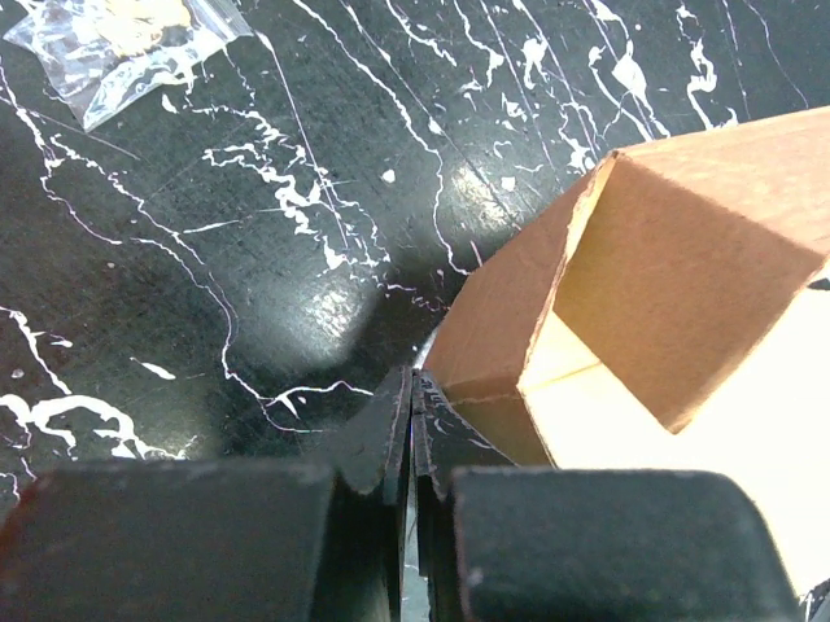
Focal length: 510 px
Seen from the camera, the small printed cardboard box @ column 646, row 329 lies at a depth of 107 mm.
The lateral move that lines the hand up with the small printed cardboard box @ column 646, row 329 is 51 mm right.
